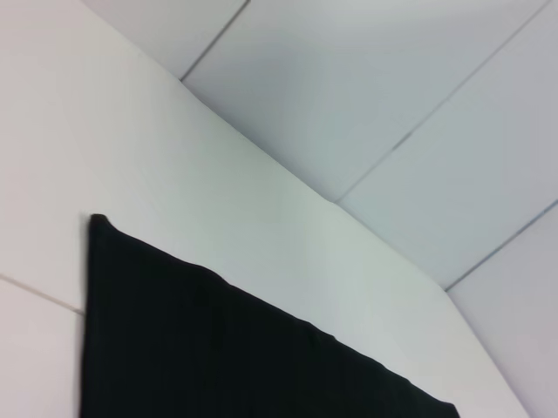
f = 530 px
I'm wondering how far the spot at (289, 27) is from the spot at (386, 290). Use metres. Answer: approx 0.427 metres
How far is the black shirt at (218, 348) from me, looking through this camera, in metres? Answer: 0.389 metres or so.
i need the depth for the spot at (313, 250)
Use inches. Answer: 28.0 inches, roughly.
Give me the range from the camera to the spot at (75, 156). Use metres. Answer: Its depth is about 0.435 metres.
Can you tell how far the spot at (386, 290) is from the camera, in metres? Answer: The camera is 0.833 metres from the spot at (386, 290).
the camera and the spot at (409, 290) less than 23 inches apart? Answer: No.
